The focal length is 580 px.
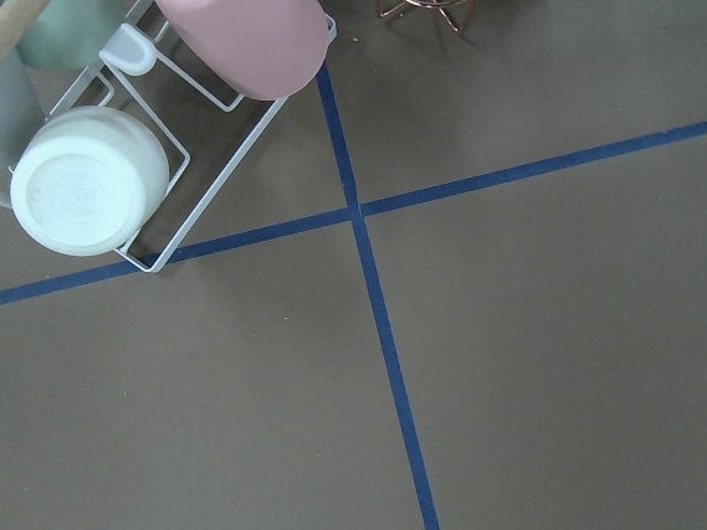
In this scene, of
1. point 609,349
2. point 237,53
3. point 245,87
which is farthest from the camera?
point 609,349

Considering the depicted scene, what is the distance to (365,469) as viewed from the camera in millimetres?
413

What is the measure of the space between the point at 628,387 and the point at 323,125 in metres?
0.290

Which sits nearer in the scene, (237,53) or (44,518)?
(237,53)

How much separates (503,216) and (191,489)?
298 mm

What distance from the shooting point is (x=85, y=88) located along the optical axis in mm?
435

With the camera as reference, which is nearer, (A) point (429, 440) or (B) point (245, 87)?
(B) point (245, 87)

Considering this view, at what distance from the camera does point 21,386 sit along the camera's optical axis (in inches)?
16.70

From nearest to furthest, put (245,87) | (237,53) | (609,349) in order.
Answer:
(237,53) < (245,87) < (609,349)

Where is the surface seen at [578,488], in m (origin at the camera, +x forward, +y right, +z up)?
(0.407, 0.159, -0.158)

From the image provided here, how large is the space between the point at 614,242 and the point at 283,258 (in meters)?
0.240

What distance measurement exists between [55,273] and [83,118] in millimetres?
176

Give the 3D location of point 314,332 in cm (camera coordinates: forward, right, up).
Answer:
(41.9, -2.8, -4.8)

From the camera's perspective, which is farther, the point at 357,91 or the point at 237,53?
the point at 357,91

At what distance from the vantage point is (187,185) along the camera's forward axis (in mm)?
428

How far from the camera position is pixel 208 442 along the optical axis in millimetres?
417

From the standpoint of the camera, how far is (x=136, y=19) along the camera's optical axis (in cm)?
43.5

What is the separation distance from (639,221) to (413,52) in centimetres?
20.7

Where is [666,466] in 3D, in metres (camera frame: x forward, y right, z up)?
(0.405, 0.222, -0.143)

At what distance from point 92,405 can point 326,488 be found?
178mm

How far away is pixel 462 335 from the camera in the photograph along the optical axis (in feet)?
1.363

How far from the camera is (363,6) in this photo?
1.415 feet

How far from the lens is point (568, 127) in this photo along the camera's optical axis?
0.421 metres
